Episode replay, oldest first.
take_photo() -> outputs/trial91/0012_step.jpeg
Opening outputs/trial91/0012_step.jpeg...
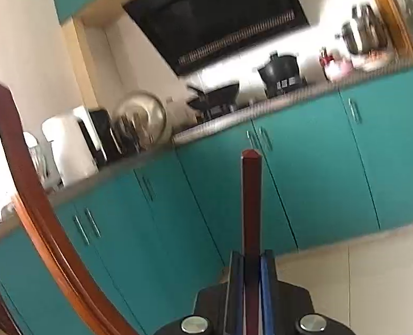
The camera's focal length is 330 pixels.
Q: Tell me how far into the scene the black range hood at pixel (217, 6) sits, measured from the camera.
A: 1.67 meters
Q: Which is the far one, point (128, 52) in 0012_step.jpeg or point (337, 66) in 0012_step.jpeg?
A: Point (128, 52) in 0012_step.jpeg
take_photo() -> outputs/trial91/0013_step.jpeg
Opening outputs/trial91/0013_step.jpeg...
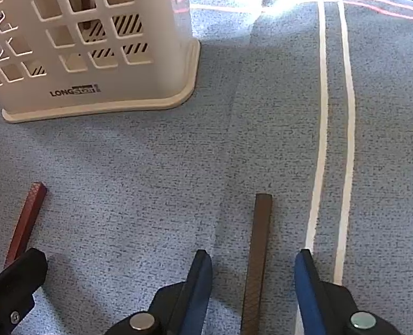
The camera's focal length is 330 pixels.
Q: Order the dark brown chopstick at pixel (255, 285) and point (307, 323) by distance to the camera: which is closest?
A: Point (307, 323)
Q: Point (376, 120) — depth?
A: 0.14 meters
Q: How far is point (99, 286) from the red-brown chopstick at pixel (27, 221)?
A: 0.05 meters
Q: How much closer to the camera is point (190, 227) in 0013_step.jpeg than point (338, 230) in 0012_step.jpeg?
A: 1.33 meters
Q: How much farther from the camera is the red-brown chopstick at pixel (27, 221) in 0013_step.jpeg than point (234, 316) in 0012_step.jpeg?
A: 0.06 meters
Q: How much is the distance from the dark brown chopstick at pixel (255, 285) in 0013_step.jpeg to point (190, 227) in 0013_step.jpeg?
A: 0.04 meters
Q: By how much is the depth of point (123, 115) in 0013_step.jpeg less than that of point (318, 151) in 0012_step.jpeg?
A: 1.23 meters
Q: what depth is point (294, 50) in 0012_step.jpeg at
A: 1.77 meters
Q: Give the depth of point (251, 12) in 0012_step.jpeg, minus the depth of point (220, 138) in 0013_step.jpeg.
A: 1.52 meters
